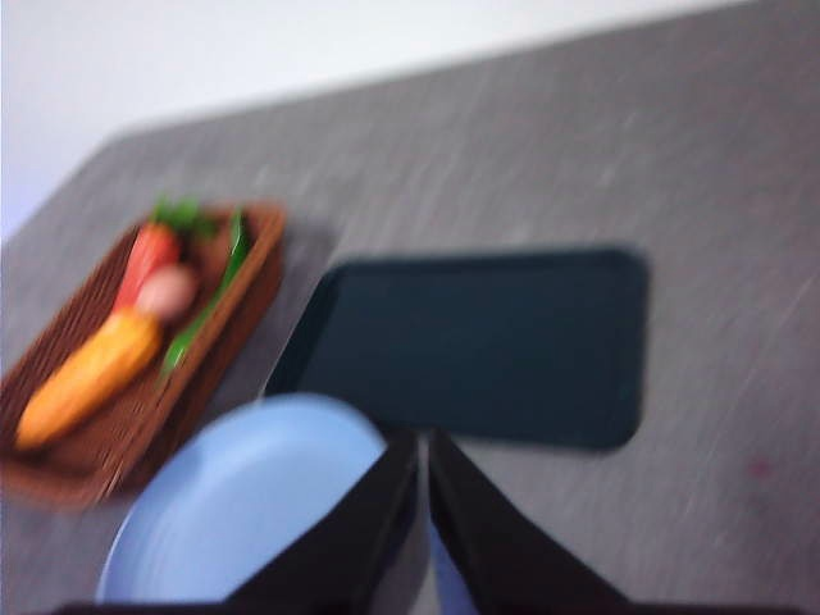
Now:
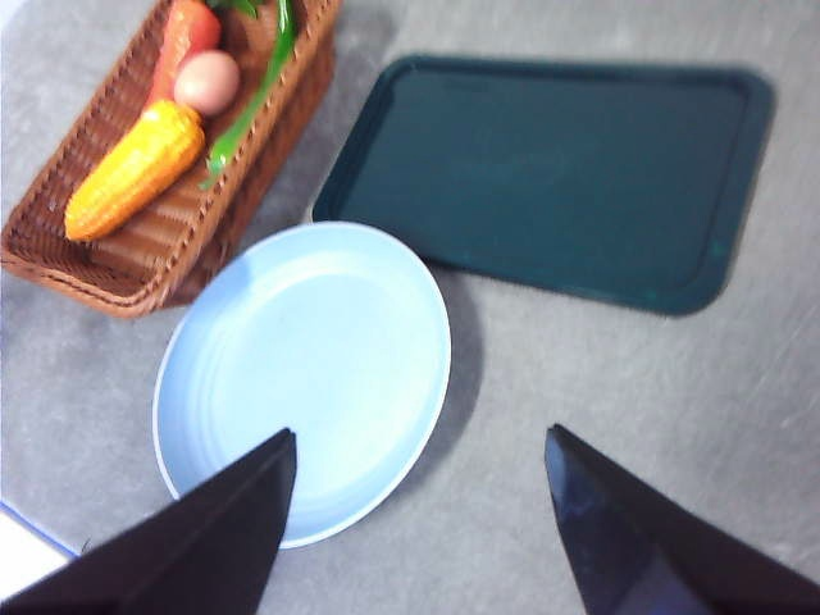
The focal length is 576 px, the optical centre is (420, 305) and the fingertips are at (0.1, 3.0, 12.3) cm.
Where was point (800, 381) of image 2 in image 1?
[722, 501]
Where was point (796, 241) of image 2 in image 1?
[691, 378]
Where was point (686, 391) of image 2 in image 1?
[623, 522]
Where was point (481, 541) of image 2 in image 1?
out of view
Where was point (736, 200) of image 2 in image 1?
[631, 351]
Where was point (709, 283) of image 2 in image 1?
[623, 423]
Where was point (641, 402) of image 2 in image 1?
[585, 539]
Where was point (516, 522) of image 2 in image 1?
out of view
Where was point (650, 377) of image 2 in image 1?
[589, 514]
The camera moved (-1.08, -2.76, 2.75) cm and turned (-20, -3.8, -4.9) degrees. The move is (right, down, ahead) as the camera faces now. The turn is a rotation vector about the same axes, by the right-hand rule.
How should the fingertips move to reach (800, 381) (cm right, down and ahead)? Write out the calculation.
Same point in image 1: (722, 501)
Lens distortion: small
Without the rotation = (722, 501) rotated by (20, 3.8, 4.9) degrees = (743, 322)
Disparity in y = 322 - 381 = -59 px
Pixels from centre = 322 - 305 = 17 px
Depth = (focal length * move down - pixels from centre * move ahead) / disparity = (576 * (-2.76) - 17 * 2.75) / (-59) = (-1589.76 - 46.75) / (-59) = -1636.51 / (-59) = 27.7 cm
Right of the camera: about 18.1 cm
Down from the camera: about 3.6 cm
Offset = (right, down, depth) - fingertips = (18.1, 3.6, 27.7) - (0.1, 3.0, 12.3) = (18.0, 0.6, 15.4) cm
Is that point where the fingertips would close? no
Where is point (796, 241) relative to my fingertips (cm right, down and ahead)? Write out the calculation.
Same point in image 1: (691, 378)
Lens distortion: small
Without the rotation = (691, 378) rotated by (20, 3.8, 4.9) degrees = (744, 200)
Disparity in x = 744 - 796 = -52 px
Pixels from centre = 744 - 420 = 324 px
Depth = (focal length * move right - pixels from centre * move ahead) / disparity = (576 * (-1.08) - 324 * 2.75) / (-52) = (-622.08 - 891) / (-52) = -1513.08 / (-52) = 29.1 cm
Right of the camera = (x - centre x) * depth / focal length = (796 - 420) * 29.1 / 576 = 19.0 cm
Down from the camera = (y - centre y) * depth / focal length = (241 - 305) * 29.1 / 576 = -3.2 cm
Offset = (right, down, depth) - fingertips = (19.0, -3.2, 29.1) - (0.1, 3.0, 12.3) = (18.9, -6.2, 16.8) cm
Is that point where the fingertips would close? no
